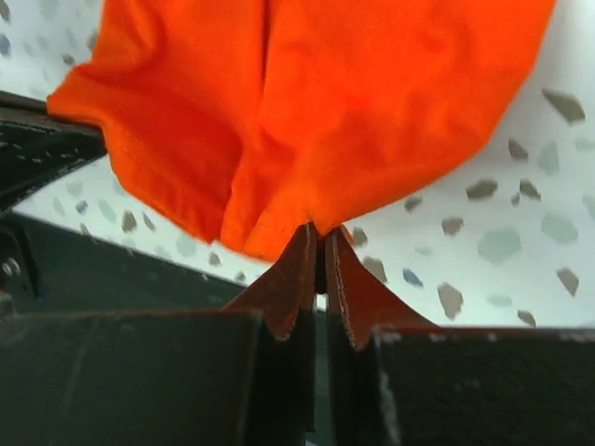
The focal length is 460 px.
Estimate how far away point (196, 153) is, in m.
0.214
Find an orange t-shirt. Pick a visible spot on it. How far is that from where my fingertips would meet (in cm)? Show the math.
Where the fingertips would meet: pixel (322, 238), depth ≈ 14.9 cm
Orange t-shirt: pixel (306, 58), depth ≈ 19.7 cm
Ahead = object depth − fingertip depth = 19.7 − 14.9 = 4.8 cm
Right of the fingertips ≈ -0.7 cm
Down from the fingertips ≈ -7.2 cm
Total distance = √(ahead² + right² + down²) = √(4.8² + (-0.7)² + (-7.2)²) = 8.7 cm
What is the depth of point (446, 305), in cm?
22.7
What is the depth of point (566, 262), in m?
0.193
